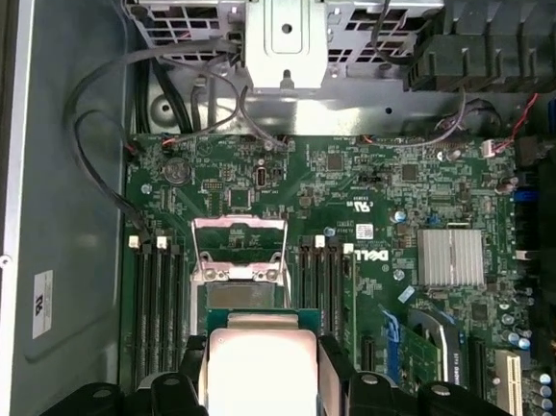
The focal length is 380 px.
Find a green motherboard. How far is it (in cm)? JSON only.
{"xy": [388, 214], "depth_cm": 29.3}
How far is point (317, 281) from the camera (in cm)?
28.5
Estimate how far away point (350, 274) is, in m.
0.286
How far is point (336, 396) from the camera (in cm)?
11.5
